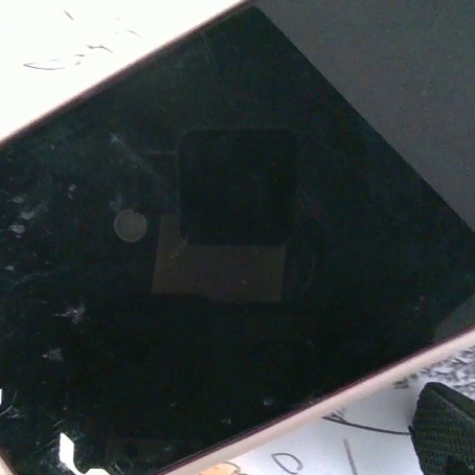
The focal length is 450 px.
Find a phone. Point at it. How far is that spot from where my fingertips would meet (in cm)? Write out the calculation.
Where the fingertips would meet: pixel (197, 415), depth ~ 9.5 cm
Phone: pixel (194, 264), depth ~ 8.7 cm
Ahead = object depth - fingertip depth = 8.7 - 9.5 = -0.8 cm
Right of the fingertips ~ -0.1 cm
Down from the fingertips ~ -3.2 cm
Straight-line distance = sqrt(ahead**2 + right**2 + down**2) = sqrt((-0.8)**2 + (-0.1)**2 + (-3.2)**2) = 3.3 cm
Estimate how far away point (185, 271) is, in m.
0.087
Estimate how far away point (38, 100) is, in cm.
9.0
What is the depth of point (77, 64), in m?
0.088
